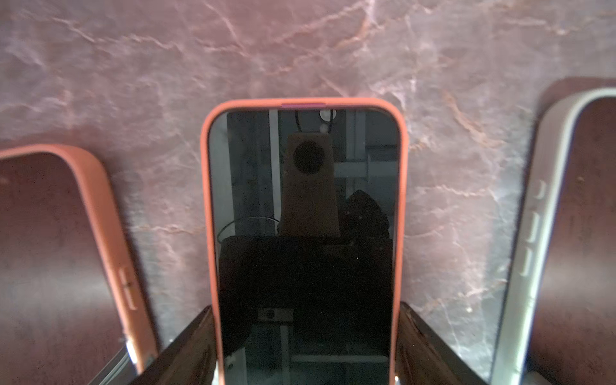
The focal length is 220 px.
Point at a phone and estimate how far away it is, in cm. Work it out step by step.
Position in the image: (345, 165)
Endpoints: (207, 242), (402, 240)
Size in pixels = √((402 − 207)² + (242 − 240)²) = 195 px
Physical size ≈ 7.9 cm
Distance = focal length × physical size ÷ size in pixels = 220 × 7.9 ÷ 195 = 8.9 cm
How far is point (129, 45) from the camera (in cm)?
8.5
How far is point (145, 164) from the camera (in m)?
0.090
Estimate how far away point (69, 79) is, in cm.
8.6
